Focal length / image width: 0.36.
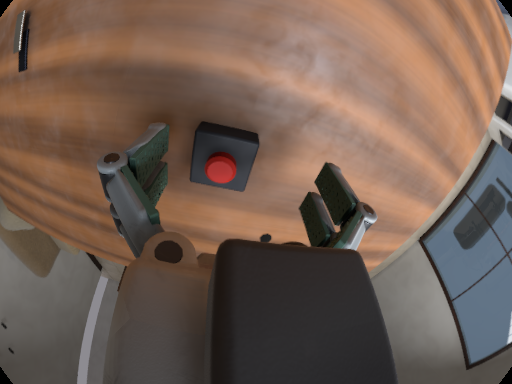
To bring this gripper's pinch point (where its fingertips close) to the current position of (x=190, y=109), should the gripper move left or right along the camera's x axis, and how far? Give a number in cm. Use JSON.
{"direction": "left", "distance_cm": 5.2}

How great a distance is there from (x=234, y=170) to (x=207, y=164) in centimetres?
2.4

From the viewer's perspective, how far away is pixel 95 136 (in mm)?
158

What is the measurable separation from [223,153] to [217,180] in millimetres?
25

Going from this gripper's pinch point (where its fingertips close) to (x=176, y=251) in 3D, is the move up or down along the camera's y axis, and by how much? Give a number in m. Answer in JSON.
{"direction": "down", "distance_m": 0.032}

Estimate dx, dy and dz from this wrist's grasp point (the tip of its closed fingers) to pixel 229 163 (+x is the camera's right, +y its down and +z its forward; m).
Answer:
(-0.013, -0.009, 0.020)

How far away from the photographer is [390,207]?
0.26 metres

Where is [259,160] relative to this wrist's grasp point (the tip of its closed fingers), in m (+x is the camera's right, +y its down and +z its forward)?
(0.013, -0.019, 0.063)

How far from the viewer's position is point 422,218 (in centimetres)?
29.9

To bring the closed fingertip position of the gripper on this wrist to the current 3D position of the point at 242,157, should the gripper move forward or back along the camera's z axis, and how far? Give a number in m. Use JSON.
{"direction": "forward", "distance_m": 0.030}

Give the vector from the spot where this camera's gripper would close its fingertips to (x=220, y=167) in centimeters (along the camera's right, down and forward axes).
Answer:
(-2.1, -0.6, 2.0)

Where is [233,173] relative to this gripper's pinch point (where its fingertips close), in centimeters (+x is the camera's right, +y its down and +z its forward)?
(-1.0, -0.1, 2.6)

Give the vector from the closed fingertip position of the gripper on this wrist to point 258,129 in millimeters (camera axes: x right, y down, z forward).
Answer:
(12, -46, 40)

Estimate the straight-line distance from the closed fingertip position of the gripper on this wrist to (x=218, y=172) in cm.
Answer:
3.3

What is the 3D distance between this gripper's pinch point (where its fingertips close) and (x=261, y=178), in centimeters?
8.0

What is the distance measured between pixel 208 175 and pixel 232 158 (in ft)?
0.09

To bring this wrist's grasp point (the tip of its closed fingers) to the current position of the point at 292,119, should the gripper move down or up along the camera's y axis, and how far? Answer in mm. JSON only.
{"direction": "up", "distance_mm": 55}

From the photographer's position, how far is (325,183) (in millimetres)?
127

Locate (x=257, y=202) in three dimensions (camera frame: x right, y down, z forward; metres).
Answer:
(0.002, 0.013, 0.237)

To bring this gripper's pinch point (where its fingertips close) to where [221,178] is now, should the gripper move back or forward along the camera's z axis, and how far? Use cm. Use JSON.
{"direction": "forward", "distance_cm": 2.8}
